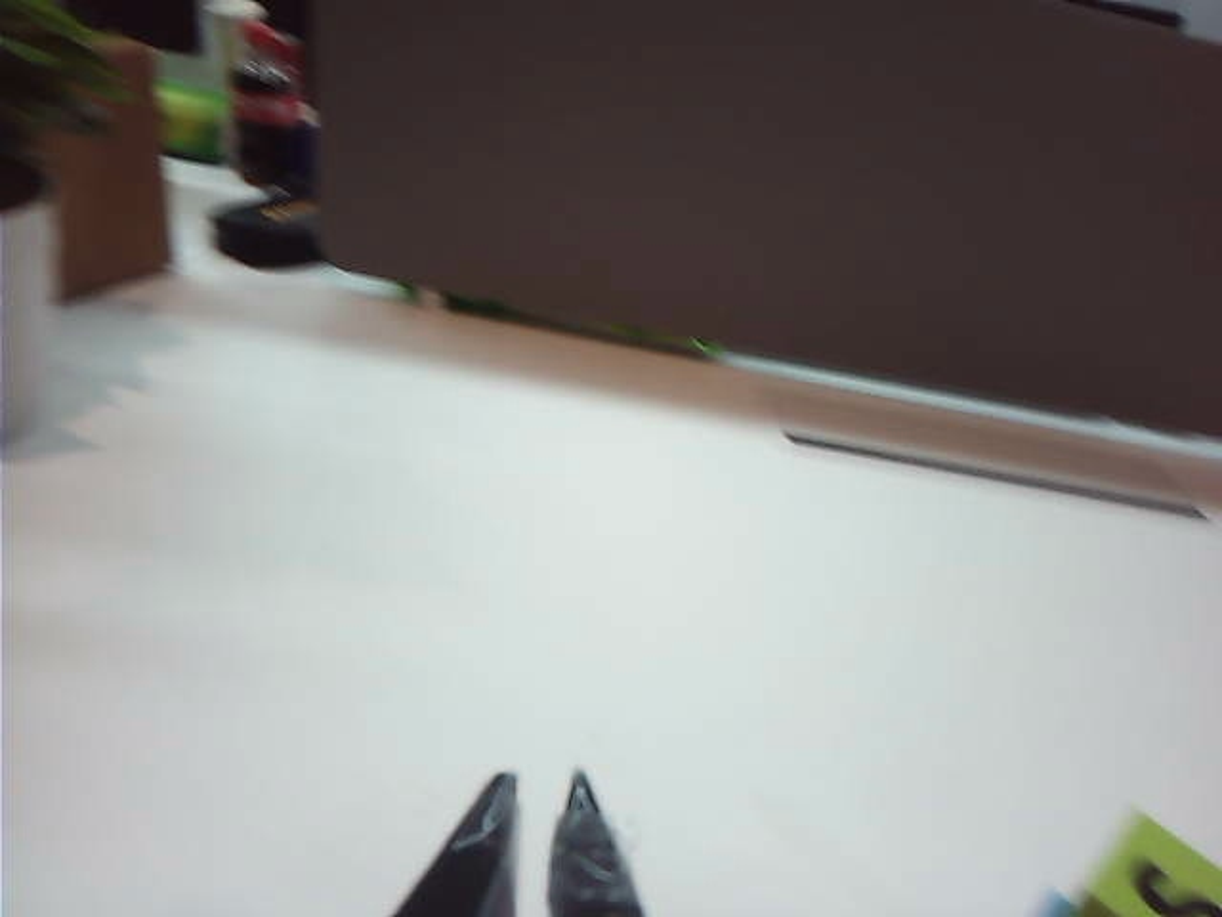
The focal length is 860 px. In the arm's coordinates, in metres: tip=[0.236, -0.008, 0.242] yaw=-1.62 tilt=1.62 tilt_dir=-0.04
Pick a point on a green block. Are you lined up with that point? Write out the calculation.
Green block: pixel (1159, 874)
Spot straight below the gripper: below the image
Offset right in the image ≈ 0.205 m
Offset up in the image ≈ 0.125 m
Image right, in the arm's axes = (cos(yaw), sin(yaw)) = (cos(-1.62), sin(-1.62)) = (-0.049, -0.999)
Image up, in the arm's axes = (-sin(yaw), cos(yaw)) = (0.999, -0.049)
Move = offset right * image right + offset up * image up = 0.205 * (-0.049, -0.999) + 0.125 * (0.999, -0.049) = (0.115, -0.211) m
Target = tip + move = (0.236, -0.008) + (0.115, -0.211) = (0.351, -0.219) m
Distance to move = sqrt(0.115^2 + (-0.211)^2) = 0.240 m
Lined up (within 0.02 m)? 0.240 >= 0.02, so no
